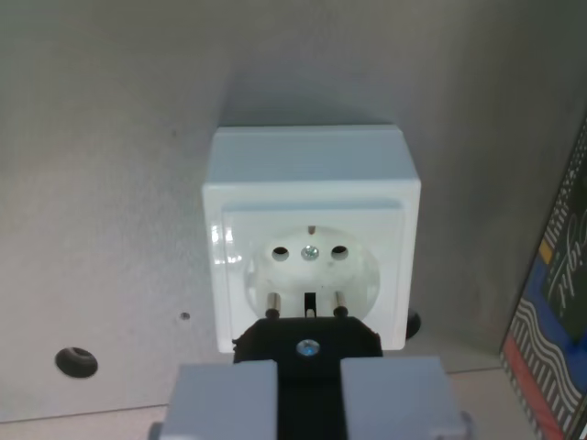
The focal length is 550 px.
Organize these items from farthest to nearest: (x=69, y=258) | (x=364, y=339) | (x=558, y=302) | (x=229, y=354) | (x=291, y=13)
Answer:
(x=229, y=354) → (x=69, y=258) → (x=558, y=302) → (x=291, y=13) → (x=364, y=339)

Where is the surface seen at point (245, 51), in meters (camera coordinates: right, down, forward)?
(-0.017, -0.056, 0.179)

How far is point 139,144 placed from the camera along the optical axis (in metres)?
0.194

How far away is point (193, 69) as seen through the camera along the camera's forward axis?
0.595 feet

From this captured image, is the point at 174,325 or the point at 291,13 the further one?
the point at 174,325

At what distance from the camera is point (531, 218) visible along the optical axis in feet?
0.688

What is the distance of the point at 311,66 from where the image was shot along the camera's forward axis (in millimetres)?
182

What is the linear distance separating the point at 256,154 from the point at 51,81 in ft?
0.241

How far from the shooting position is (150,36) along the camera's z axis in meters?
0.176

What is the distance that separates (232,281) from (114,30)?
0.288 ft

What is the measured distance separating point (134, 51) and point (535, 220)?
15.5 cm

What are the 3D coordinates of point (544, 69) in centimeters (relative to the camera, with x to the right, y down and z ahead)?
(8.1, -5.1, 18.3)

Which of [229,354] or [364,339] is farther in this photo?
[229,354]

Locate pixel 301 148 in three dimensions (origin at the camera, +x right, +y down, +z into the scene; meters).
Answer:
(0.001, -0.024, 0.174)

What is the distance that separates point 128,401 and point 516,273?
178mm

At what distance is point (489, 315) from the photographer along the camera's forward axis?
0.233m

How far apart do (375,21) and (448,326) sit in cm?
12.9

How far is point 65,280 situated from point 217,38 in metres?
0.114

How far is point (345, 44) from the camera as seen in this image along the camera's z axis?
17.8 centimetres

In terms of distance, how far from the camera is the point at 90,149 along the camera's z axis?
0.638ft

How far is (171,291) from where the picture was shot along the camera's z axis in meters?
0.224

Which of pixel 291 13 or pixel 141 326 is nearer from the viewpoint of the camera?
pixel 291 13

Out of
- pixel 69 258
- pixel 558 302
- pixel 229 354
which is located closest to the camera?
pixel 558 302
